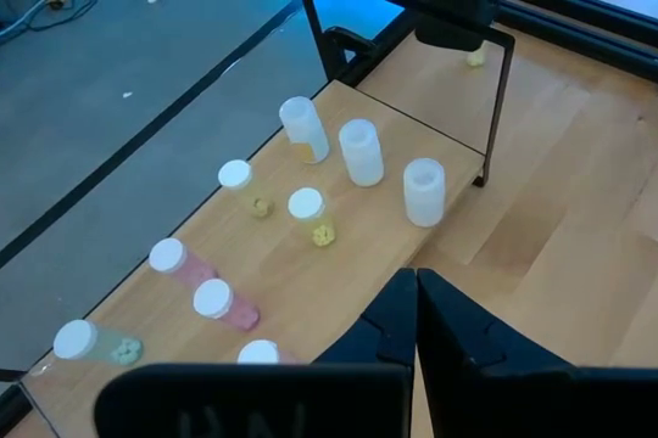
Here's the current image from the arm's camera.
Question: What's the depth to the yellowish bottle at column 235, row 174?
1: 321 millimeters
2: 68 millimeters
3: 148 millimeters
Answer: 1

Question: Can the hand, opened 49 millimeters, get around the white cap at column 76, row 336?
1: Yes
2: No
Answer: 1

